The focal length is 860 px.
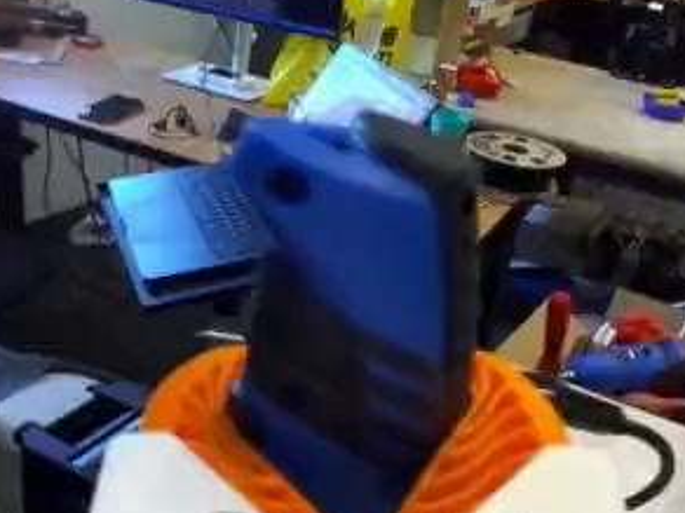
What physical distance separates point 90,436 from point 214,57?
193.5 cm

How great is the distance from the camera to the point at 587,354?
100.6 centimetres

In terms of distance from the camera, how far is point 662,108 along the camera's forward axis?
2.39 m

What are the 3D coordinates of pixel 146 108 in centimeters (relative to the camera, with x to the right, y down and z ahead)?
(-42.0, -31.6, 185.6)

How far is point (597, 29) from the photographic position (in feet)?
14.50

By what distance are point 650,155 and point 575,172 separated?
17.6 cm

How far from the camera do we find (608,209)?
3.15 meters

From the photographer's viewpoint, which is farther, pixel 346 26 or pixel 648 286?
pixel 648 286

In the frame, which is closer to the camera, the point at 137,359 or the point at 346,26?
the point at 346,26

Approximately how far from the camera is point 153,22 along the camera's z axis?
10.161ft

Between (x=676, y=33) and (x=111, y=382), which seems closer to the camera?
(x=111, y=382)

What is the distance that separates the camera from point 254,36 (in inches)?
83.70

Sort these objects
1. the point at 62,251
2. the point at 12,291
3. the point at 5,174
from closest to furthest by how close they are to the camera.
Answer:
the point at 12,291
the point at 5,174
the point at 62,251

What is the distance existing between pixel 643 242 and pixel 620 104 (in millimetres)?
629

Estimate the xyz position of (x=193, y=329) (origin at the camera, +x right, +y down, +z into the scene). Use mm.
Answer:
(-453, 222, 2598)

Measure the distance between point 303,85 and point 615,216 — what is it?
1.57 m

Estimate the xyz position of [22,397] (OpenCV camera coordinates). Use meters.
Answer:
(-0.153, 0.068, 0.407)

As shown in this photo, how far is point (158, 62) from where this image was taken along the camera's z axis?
7.293 feet

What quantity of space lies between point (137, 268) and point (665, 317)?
711 millimetres

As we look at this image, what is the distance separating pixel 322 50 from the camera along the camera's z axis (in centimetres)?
197.8

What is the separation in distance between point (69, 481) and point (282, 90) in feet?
5.39

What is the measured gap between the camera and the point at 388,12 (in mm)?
1918

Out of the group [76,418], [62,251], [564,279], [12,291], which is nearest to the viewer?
[76,418]
